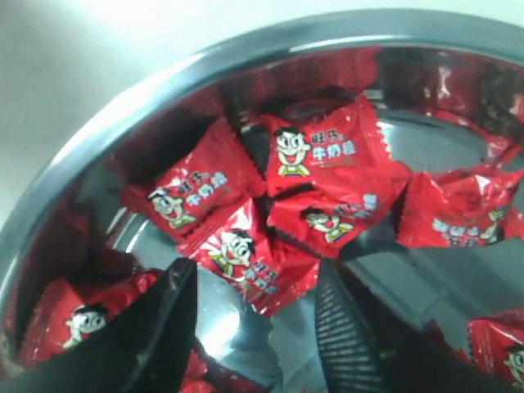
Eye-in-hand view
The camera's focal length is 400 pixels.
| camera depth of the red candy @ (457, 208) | 12.0 cm |
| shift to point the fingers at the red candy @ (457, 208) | 5.8 cm to the right; 2.2 cm up |
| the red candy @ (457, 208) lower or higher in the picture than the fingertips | higher |
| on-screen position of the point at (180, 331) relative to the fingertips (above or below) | below |
